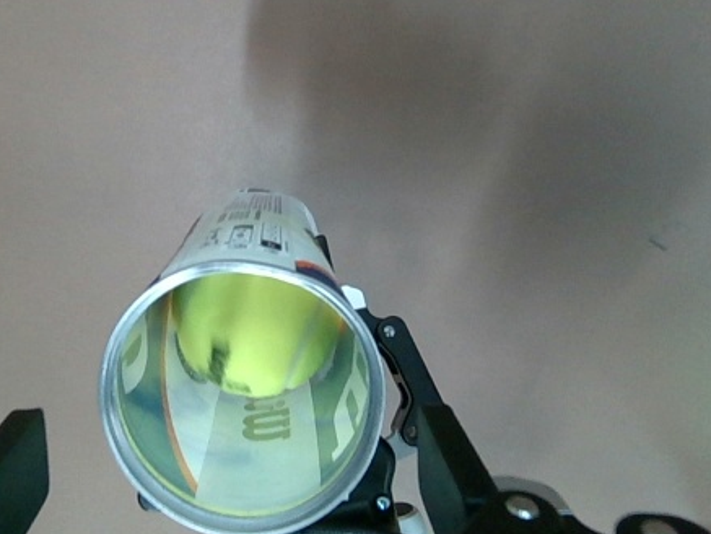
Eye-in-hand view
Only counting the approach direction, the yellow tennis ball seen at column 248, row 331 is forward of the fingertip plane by 8.9 cm.
